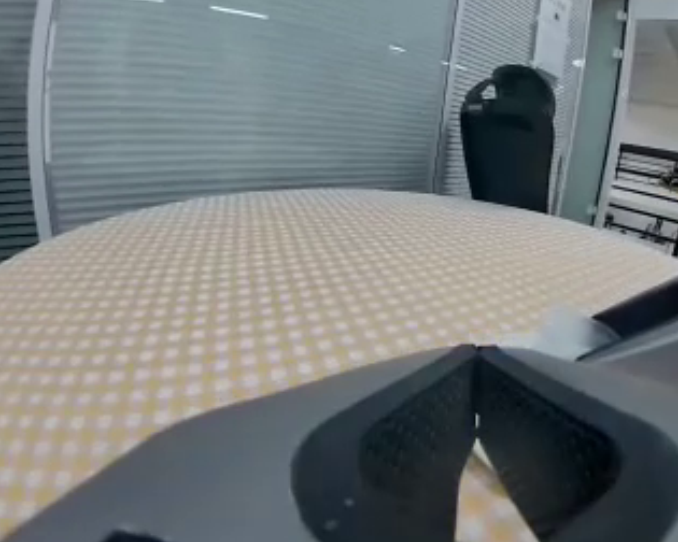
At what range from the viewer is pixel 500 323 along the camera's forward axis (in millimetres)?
287

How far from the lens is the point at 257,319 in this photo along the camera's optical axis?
0.314m

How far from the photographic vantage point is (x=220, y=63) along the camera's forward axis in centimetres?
65.6

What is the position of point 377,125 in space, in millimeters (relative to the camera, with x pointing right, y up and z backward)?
(94, 419, -891)

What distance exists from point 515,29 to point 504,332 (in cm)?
132.7

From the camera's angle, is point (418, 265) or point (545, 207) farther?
point (545, 207)

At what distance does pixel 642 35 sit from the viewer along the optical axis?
1.546m

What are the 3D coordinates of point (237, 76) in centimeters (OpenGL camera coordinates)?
(-25.6, 41.7, -68.3)

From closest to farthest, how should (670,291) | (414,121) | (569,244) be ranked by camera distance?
(670,291) → (569,244) → (414,121)

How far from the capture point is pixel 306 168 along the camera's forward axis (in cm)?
85.7

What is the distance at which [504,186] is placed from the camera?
78.6cm

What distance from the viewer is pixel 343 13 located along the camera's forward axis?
69.7 centimetres

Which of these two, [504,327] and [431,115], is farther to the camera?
[431,115]

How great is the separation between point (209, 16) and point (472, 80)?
2.829ft

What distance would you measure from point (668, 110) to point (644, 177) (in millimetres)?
2148

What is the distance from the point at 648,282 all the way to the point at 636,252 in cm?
14.1

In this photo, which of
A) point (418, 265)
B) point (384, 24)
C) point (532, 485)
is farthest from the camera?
point (384, 24)

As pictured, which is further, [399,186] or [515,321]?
[399,186]

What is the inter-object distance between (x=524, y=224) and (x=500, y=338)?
1.300ft

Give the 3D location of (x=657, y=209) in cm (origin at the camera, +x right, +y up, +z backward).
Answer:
(267.9, 39.5, -187.0)

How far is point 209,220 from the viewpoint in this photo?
55.0 cm

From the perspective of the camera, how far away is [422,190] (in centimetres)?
107.3

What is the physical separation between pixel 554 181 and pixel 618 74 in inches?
55.39
